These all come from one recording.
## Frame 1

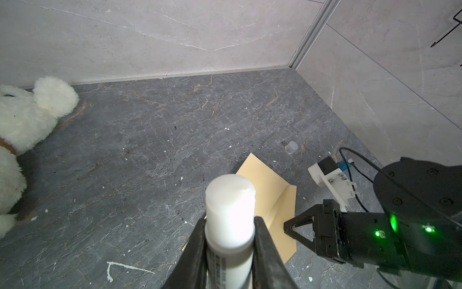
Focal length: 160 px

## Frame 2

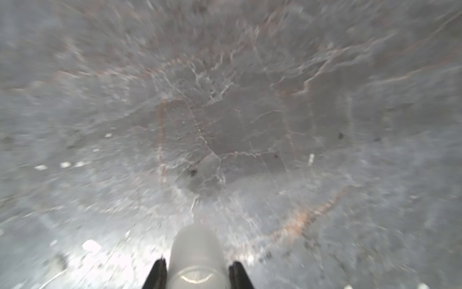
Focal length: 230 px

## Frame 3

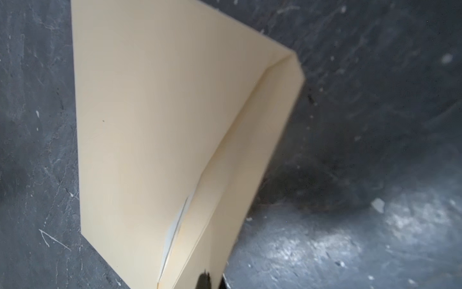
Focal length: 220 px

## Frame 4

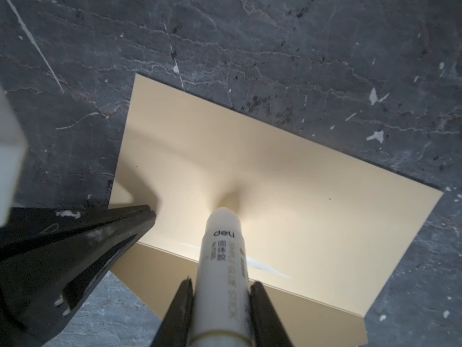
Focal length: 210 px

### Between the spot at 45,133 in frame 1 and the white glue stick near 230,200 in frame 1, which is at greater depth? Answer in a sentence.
That's the spot at 45,133 in frame 1.

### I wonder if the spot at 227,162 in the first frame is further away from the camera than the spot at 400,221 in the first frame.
yes

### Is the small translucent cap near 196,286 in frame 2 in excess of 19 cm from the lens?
no

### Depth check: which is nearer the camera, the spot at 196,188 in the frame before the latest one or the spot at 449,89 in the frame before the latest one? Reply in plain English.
Looks like the spot at 449,89 in the frame before the latest one.

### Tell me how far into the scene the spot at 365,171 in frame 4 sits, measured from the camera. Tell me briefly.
Looks like 15.2 cm.

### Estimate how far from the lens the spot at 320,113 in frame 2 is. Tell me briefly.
13.6 cm, roughly.

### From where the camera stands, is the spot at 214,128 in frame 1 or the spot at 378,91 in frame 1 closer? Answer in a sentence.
The spot at 214,128 in frame 1 is closer.

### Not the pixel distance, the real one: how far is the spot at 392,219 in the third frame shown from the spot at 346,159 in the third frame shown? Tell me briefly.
Looks like 2.9 cm.

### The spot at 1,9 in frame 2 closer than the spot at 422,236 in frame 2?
yes

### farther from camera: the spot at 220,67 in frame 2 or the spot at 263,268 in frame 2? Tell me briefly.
The spot at 263,268 in frame 2.

